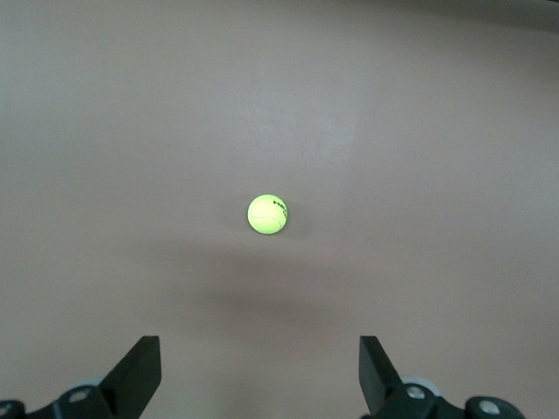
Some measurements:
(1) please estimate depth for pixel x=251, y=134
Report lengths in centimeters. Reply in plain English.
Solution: Along the camera's viewing axis, pixel x=251, y=134 is 58.8 cm out.
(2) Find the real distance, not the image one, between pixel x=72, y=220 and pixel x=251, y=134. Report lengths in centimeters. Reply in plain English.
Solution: In the real scene, pixel x=72, y=220 and pixel x=251, y=134 are separated by 35.5 cm, point to point.
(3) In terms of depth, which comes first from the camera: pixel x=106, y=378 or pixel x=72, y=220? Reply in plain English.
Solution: Of pixel x=106, y=378 and pixel x=72, y=220, nearest the camera position is pixel x=106, y=378.
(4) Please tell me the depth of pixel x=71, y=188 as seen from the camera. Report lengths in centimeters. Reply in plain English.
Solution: The estimated depth of pixel x=71, y=188 from the camera is 59.8 cm.
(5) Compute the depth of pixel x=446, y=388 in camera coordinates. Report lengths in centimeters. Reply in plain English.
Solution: Pixel x=446, y=388 has a depth from the camera of 63.2 cm.
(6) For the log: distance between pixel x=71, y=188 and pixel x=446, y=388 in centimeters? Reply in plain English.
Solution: As the crow flies, pixel x=71, y=188 to pixel x=446, y=388 is 78.2 cm.
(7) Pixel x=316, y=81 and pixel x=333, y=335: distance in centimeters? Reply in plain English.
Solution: The straight-line distance between pixel x=316, y=81 and pixel x=333, y=335 is 45.5 cm.
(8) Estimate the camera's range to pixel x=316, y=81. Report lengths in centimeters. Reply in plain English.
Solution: From the lens, pixel x=316, y=81 is about 57.7 cm away.
